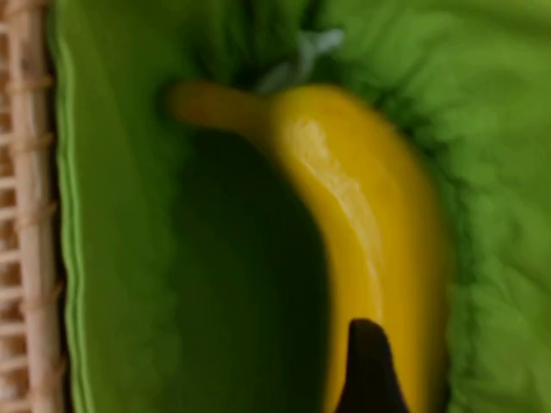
What's the range from the camera to the spot at pixel (380, 343)? Tell me briefly.
Answer: About 103 millimetres.
For the log: distance between the spot at pixel (351, 394) and the spot at pixel (380, 343)? Answer in a sentence.
Answer: The distance is about 19 millimetres.
Along the viewing direction, how far away is the spot at pixel (351, 394)? Answer in a sentence.
Answer: The spot at pixel (351, 394) sits about 86 millimetres away.
Can you tell how far the spot at pixel (371, 355) is from the camera? Tell me briefly.
Answer: Depth: 98 millimetres.
depth from camera for the spot at pixel (359, 346)
Tell me briefly.
Answer: 101 millimetres from the camera.
depth of the spot at pixel (360, 340)
Answer in a sentence.
Answer: That's 103 millimetres.
